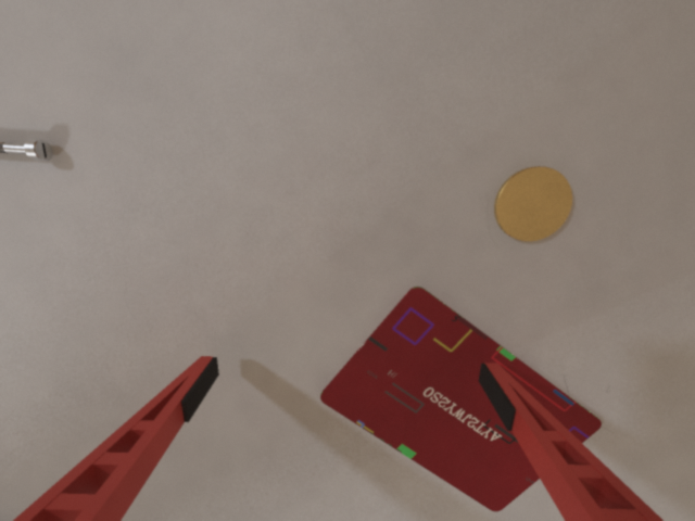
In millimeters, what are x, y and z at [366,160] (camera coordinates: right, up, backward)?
(5, 29, -90)

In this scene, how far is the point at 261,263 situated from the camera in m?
0.099

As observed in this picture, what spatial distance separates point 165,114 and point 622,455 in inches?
7.46

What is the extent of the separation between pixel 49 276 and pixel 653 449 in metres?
0.216

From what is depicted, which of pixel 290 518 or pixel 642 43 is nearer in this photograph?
pixel 642 43

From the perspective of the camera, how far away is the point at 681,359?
0.104m

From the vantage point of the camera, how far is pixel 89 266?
3.97 inches

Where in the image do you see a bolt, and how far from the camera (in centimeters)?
(30,148), 8.6 centimeters

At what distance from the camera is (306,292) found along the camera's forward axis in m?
0.101

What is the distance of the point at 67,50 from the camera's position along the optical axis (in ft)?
0.277

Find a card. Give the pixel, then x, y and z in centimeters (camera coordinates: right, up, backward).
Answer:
[445,399], at (3.4, -4.8, -11.0)

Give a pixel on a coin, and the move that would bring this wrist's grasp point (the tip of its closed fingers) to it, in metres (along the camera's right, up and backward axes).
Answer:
[533,203], offset (0.053, 0.050, 0.009)

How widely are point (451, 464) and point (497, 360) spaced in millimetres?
45

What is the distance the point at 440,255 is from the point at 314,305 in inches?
1.68

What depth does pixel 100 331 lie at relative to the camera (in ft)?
0.351

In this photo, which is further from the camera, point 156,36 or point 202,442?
point 202,442

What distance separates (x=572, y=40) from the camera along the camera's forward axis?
8.1 cm

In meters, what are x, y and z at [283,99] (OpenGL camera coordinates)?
(-0.017, 0.044, -0.086)

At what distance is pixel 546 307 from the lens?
0.101m
